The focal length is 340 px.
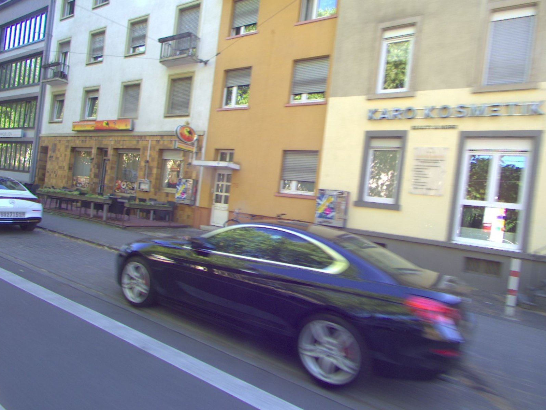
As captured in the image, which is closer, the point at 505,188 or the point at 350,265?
the point at 350,265

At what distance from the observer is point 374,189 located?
963 cm

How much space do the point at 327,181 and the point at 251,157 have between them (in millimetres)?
3678

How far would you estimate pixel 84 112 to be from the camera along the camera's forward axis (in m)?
19.7

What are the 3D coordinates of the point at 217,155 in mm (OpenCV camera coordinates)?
(-2269, -1930, 13993)

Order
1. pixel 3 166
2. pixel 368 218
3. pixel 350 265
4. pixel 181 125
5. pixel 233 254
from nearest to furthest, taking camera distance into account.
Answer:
pixel 350 265 → pixel 233 254 → pixel 368 218 → pixel 181 125 → pixel 3 166

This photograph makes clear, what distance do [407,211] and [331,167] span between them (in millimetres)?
2562

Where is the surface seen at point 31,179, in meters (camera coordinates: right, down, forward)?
(-15.37, -1.53, 21.88)

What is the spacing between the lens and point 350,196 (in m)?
9.80

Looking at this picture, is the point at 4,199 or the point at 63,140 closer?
the point at 4,199

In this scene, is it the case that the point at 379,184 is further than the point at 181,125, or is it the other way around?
the point at 181,125

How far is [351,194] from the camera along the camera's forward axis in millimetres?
9794

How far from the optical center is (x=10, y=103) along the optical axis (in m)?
24.9

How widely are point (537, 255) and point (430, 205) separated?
101 inches

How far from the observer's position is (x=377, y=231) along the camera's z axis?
929cm

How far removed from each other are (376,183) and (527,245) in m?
3.82

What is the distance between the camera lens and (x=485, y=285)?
780cm

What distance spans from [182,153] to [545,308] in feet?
40.2

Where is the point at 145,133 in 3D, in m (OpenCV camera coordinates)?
(-6.03, -3.27, 16.19)

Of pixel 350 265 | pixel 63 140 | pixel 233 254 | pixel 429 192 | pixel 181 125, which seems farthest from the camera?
pixel 63 140

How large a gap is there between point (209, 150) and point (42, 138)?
1425 centimetres

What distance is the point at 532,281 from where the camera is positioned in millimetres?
7338

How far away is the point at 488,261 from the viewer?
26.0 ft
